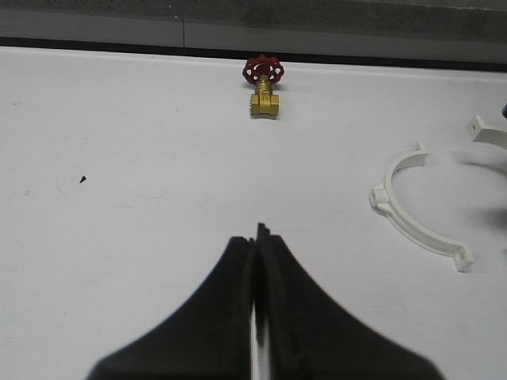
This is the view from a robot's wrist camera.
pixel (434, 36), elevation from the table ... 5.4 centimetres
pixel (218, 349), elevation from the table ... 24.8 centimetres
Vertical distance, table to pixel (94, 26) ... 3.1 centimetres
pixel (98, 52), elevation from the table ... 0.0 centimetres
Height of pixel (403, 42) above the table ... 3.7 centimetres
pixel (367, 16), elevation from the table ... 7.5 centimetres
